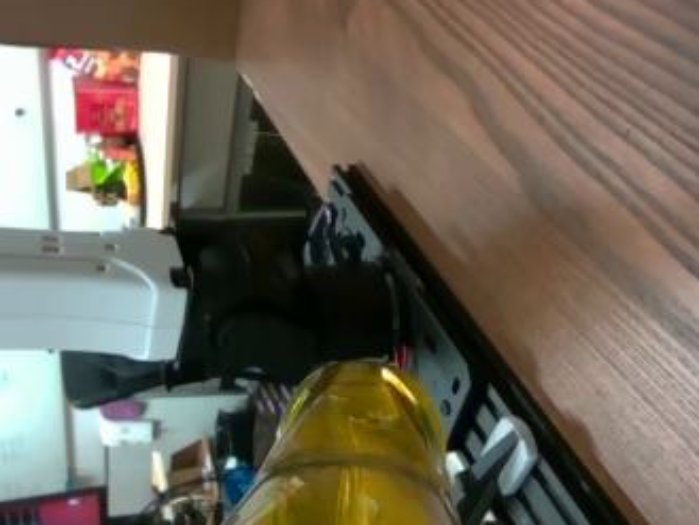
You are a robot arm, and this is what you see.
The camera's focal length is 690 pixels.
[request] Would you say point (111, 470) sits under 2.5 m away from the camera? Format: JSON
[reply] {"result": false}
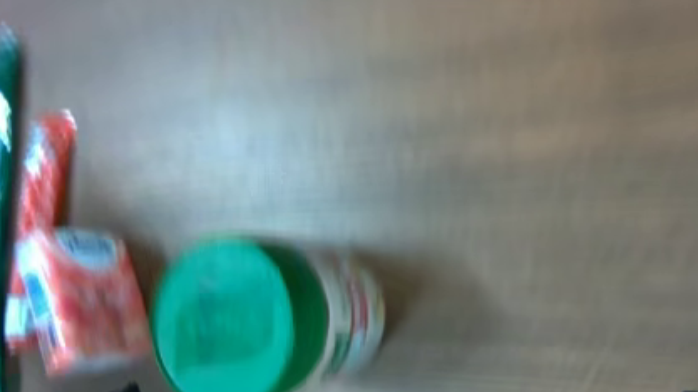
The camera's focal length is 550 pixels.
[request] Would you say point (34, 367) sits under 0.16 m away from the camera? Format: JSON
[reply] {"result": false}
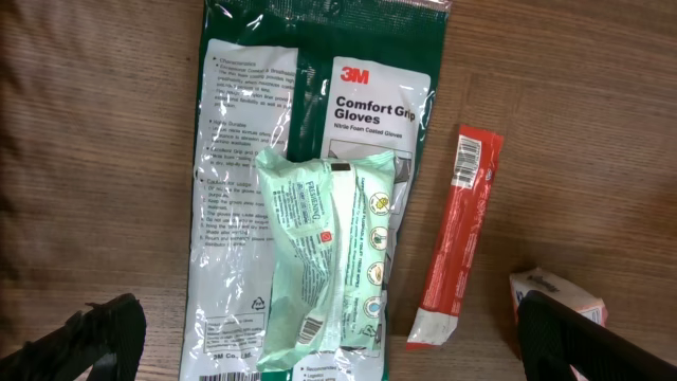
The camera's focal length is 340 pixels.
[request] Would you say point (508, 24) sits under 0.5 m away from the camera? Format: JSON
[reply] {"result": true}
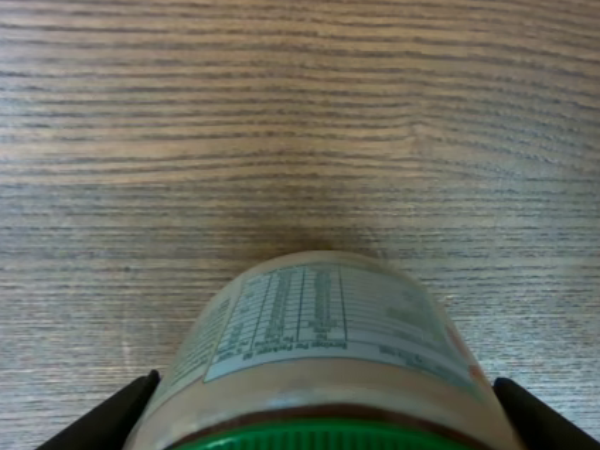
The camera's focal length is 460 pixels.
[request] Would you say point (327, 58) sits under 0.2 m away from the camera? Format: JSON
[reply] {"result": true}
